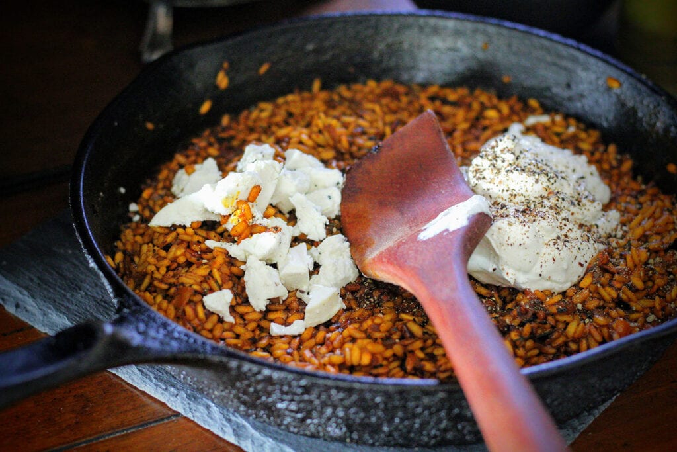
Question: Would a 0.11 m slot accommodate the crème fraîche dollop seen at (538, 213) widthwise? True or false?
Answer: True.

Question: Estimate how far from the lens the crème fraîche dollop seen at (538, 213) is.
Answer: About 0.415 m.

